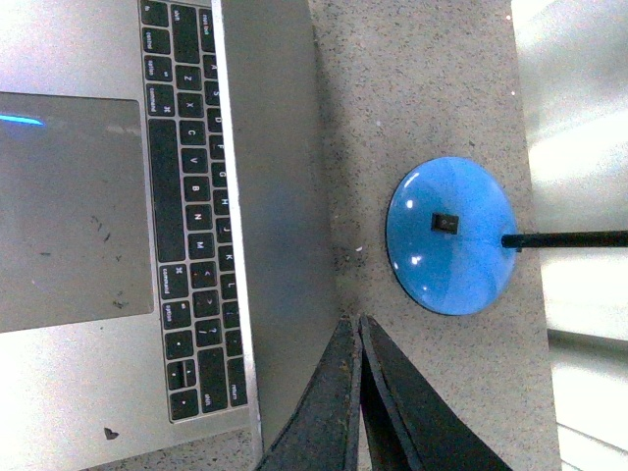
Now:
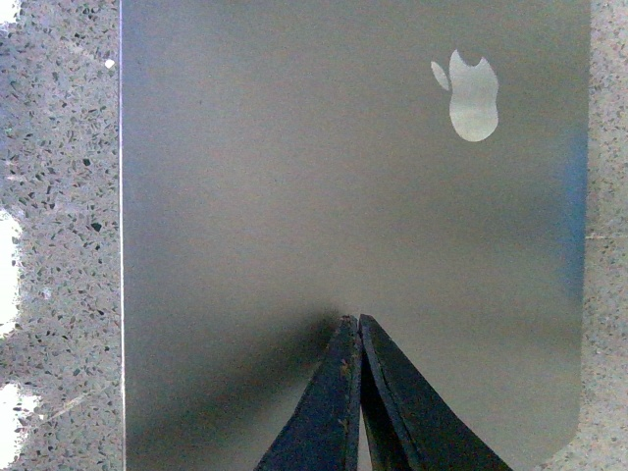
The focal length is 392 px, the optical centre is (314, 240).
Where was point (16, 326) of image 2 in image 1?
out of view
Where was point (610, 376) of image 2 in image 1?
hidden
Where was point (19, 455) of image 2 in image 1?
out of view
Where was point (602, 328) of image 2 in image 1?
hidden
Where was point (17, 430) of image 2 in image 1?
out of view
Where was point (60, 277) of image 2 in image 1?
out of view
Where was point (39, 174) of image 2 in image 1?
out of view
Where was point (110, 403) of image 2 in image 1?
out of view
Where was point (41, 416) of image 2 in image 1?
out of view
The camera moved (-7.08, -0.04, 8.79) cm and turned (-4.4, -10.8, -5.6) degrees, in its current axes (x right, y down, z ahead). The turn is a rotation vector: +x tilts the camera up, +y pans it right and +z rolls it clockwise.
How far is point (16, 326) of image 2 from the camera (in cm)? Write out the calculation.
In image 1: out of view, so can't triangulate
Depth by eye ~ 15.1 cm
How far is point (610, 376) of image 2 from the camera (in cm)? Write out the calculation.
In image 1: hidden, so can't triangulate
Depth by eye ~ 21.8 cm
